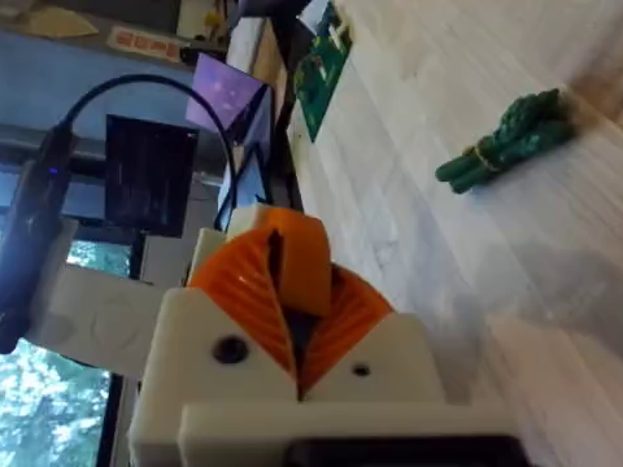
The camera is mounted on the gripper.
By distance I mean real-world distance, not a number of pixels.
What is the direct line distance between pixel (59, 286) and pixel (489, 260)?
29.3 centimeters.
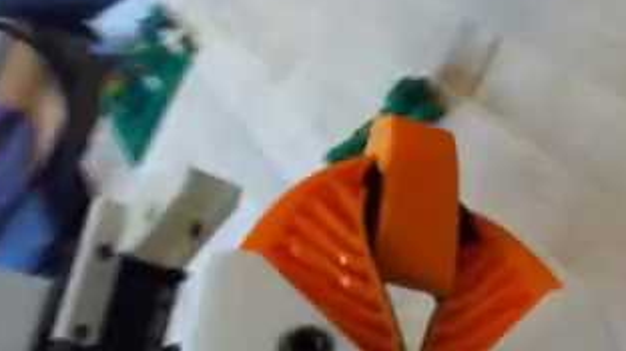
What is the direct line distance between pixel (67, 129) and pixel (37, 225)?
43.5 centimeters.
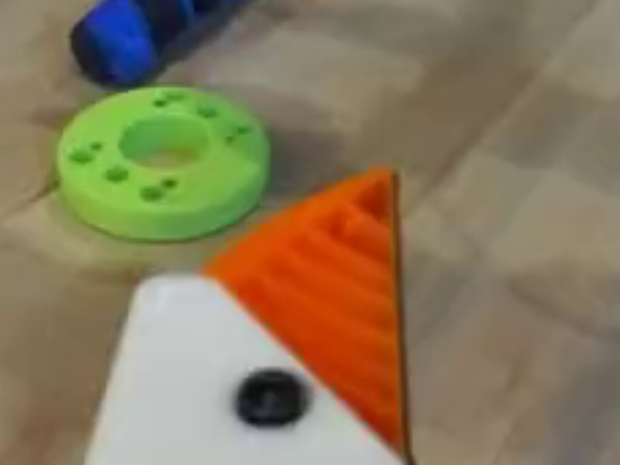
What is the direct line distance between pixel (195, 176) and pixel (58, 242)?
6.0 centimeters.
